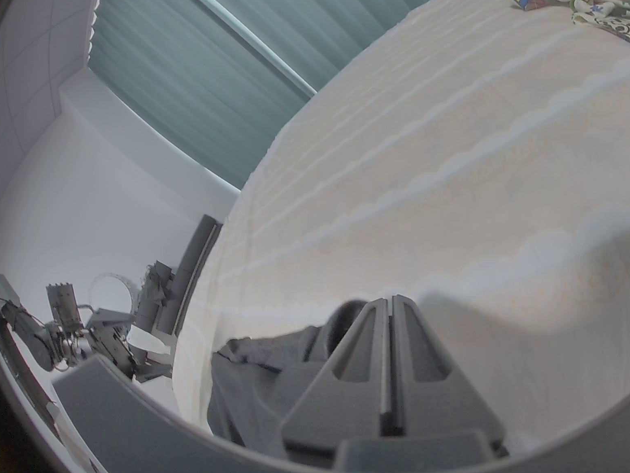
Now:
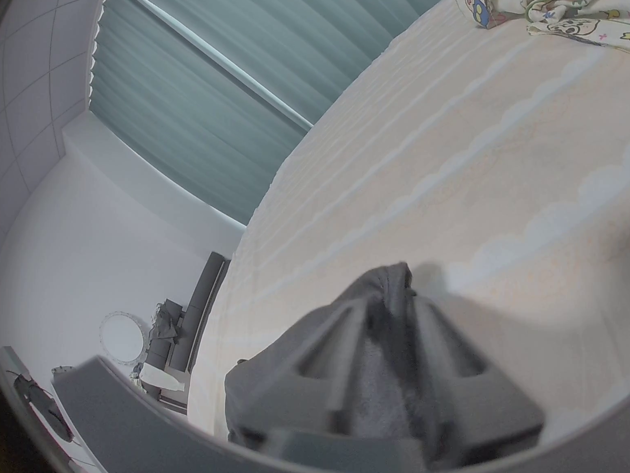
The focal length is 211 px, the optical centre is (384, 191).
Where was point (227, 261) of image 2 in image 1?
[218, 224]
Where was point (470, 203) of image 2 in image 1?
[513, 189]
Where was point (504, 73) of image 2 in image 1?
[548, 57]
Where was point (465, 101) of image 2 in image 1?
[503, 78]
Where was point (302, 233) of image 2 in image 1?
[303, 202]
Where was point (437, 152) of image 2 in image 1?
[471, 129]
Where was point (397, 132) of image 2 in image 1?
[420, 103]
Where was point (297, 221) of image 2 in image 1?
[298, 189]
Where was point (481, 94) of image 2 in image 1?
[523, 74]
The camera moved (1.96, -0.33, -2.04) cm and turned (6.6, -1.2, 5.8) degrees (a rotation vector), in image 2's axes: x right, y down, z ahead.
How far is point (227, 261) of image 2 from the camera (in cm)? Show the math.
Match in image 1: (218, 224)
Lens distortion: too large to triangulate
Depth ~ 180.8 cm
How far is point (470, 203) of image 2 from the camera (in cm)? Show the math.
Match in image 1: (513, 189)
Lens distortion: too large to triangulate
Depth ~ 12.1 cm
